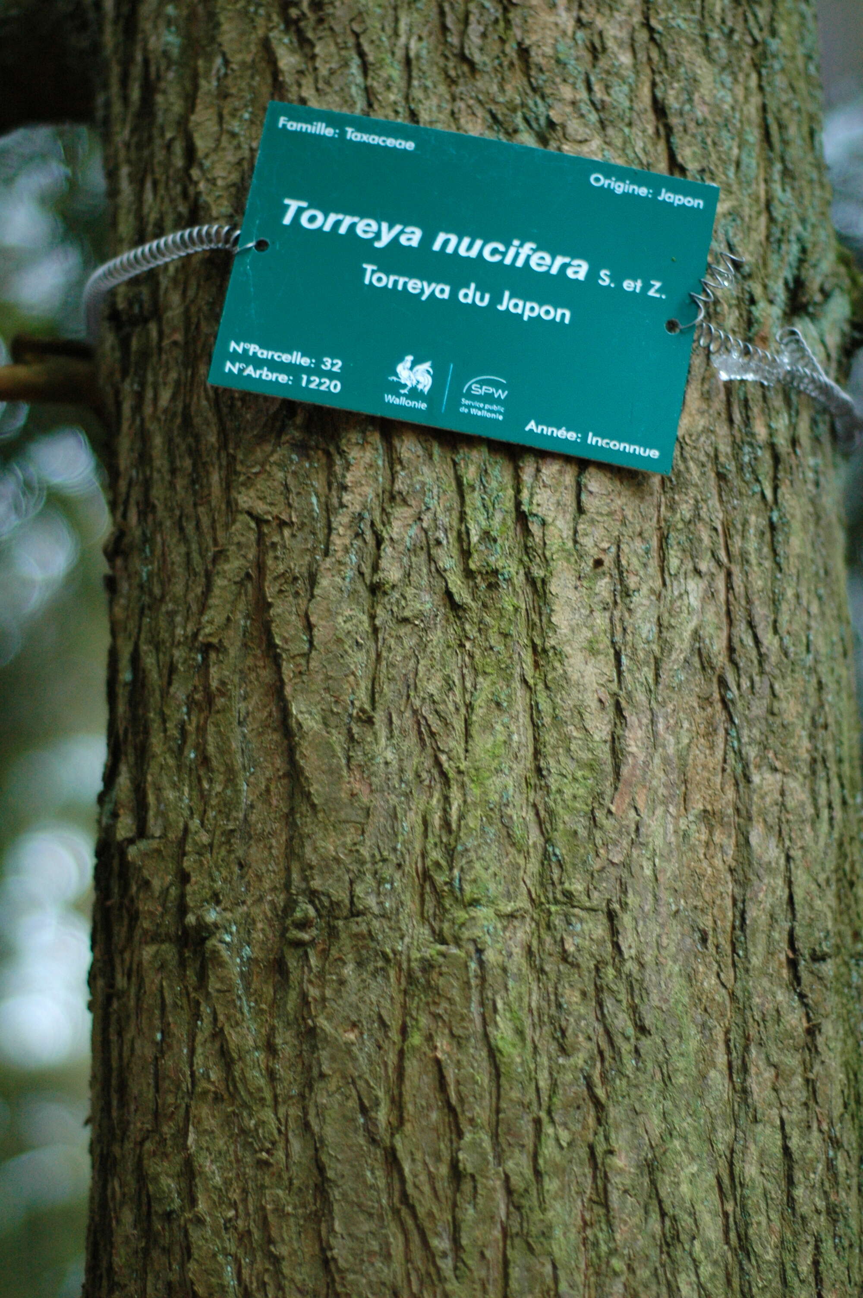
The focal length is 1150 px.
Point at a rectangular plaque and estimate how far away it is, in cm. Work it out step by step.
Location: (467, 287)
Opposite edges: (241, 240), (689, 334)
Apparent size = sqrt((689 - 241)^2 + (334 - 240)^2) = 458 px
Real size ≈ 14.6 cm
Depth = focal length * real size / apparent size = 1150 * 14.6 / 458 = 36.7 cm
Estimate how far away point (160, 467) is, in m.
0.395
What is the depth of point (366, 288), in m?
0.364
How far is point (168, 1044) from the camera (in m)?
0.346
